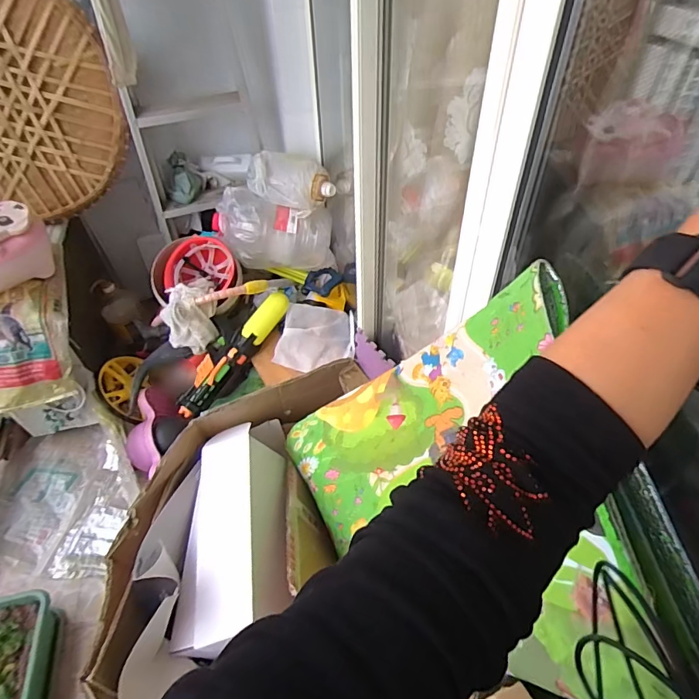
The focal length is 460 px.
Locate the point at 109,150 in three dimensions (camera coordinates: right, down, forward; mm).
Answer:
(-825, -684, 1586)

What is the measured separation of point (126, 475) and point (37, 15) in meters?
1.405

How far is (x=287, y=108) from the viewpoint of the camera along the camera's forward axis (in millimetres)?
1697

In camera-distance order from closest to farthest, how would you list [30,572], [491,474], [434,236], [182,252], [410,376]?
[491,474] → [410,376] → [434,236] → [30,572] → [182,252]

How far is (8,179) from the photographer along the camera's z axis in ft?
4.619

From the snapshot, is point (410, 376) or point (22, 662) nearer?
point (410, 376)

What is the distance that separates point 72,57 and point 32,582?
5.105 ft

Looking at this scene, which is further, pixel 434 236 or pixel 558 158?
pixel 434 236

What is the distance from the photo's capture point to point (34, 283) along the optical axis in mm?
1368

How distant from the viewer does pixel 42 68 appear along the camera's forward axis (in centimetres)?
142.8

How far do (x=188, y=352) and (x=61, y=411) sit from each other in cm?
42.5

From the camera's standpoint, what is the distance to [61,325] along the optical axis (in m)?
1.311

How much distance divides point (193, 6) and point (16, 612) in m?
1.752

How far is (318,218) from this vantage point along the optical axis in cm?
161.8

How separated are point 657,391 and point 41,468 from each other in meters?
1.801

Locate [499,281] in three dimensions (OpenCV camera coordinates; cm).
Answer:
(20.4, -9.2, 62.7)

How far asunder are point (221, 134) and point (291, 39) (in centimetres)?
41.7

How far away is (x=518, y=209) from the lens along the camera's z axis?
0.556 meters

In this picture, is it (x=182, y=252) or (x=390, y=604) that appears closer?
(x=390, y=604)

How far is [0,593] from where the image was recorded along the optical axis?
1.309 m

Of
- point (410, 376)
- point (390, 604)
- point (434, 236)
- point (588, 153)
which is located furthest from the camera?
point (434, 236)

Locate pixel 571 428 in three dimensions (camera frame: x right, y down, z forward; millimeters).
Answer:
(112, 40, 233)

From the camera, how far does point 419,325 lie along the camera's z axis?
1.243 meters
